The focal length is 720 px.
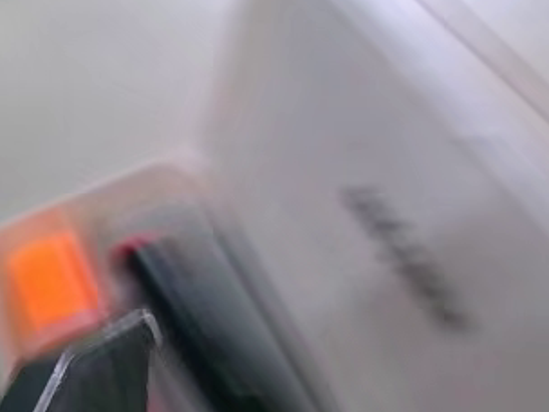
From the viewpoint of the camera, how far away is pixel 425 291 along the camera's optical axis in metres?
0.178

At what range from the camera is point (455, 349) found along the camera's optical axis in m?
0.169

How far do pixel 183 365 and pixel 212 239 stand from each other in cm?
5.1

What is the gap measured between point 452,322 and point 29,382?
11.8 centimetres

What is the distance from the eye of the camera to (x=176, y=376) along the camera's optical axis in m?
0.215

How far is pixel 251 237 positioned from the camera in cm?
24.3

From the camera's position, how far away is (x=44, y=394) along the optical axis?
0.240 ft

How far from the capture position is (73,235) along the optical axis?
250mm

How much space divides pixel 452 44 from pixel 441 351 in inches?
7.09

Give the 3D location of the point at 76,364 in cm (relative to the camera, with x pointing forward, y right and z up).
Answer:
(8.0, -2.2, -1.8)

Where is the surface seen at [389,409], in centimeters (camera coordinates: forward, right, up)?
(19.0, 3.2, -5.6)

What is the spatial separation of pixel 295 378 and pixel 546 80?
0.172 metres

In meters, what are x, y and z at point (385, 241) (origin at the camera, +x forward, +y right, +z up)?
(0.191, 0.030, -0.010)

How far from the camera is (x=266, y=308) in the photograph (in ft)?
0.771

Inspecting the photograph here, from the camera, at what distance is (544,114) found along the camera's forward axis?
28.8cm

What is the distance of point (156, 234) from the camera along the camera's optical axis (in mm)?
251
